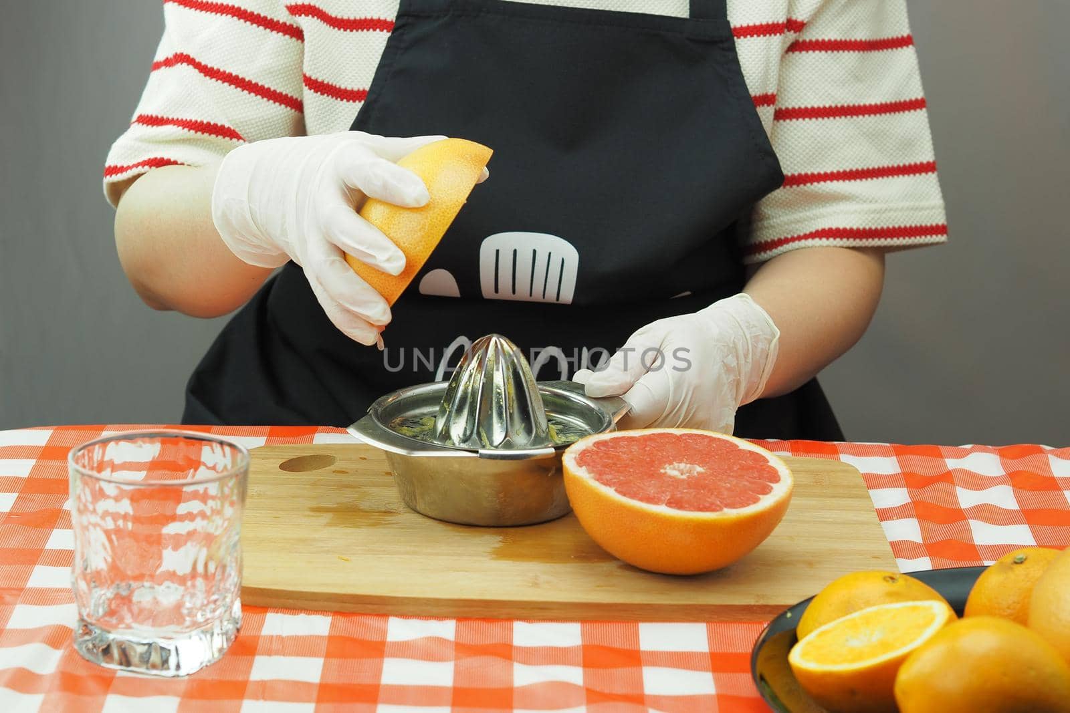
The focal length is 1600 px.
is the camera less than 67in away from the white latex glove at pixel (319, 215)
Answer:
Yes.
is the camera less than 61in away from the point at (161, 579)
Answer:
Yes.
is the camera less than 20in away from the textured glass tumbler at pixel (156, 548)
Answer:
No.
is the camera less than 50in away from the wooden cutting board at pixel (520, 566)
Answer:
Yes.
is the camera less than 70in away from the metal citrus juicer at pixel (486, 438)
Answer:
Yes.
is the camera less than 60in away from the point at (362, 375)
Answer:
Yes.
